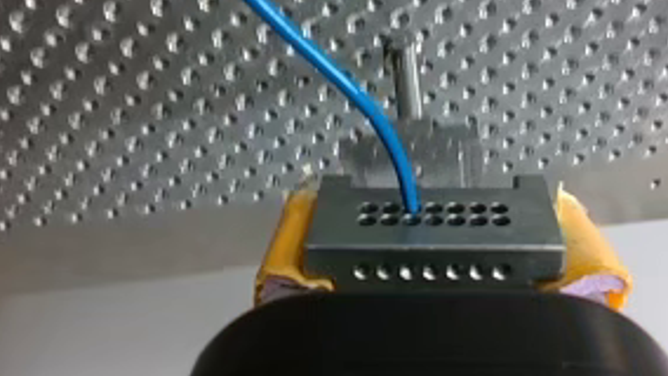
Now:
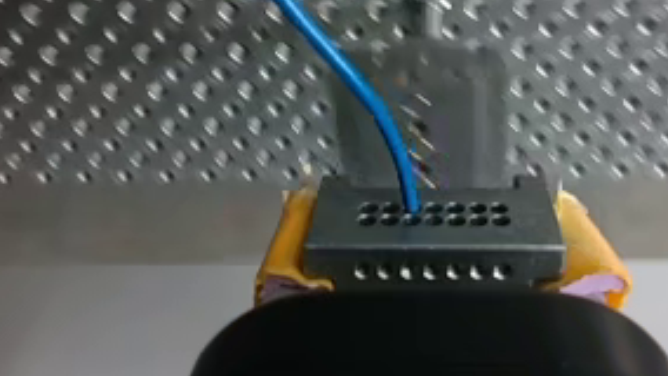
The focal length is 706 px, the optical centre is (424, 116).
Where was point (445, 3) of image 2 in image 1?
[418, 47]
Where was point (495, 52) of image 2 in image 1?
[464, 80]
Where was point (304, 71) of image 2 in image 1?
[301, 111]
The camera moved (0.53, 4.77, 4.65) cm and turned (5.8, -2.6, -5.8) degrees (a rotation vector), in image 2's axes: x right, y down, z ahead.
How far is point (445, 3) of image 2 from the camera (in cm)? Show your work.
Same point in image 1: (418, 47)
Lens distortion: small
With the camera's turn undone = (418, 47) rotated by (-5.8, 2.6, 5.8) degrees = (453, 120)
Disparity in y = 120 - 3 = 117 px
Pixels from centre = 120 - 116 = 4 px
Depth = (focal length * move down - pixels from centre * move ahead) / disparity = (706 * 4.77 - 4 * 4.65) / 117 = (3367.62 - 18.6) / 117 = 3349.02 / 117 = 28.6 cm
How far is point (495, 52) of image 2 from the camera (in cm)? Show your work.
Same point in image 1: (464, 80)
Lens distortion: small
With the camera's turn undone = (464, 80) rotated by (-5.8, 2.6, 5.8) degrees = (496, 157)
Disparity in y = 157 - 52 = 105 px
Pixels from centre = 157 - 116 = 41 px
Depth = (focal length * move down - pixels from centre * move ahead) / disparity = (706 * 4.77 - 41 * 4.65) / 105 = (3367.62 - 190.65) / 105 = 3176.97 / 105 = 30.3 cm
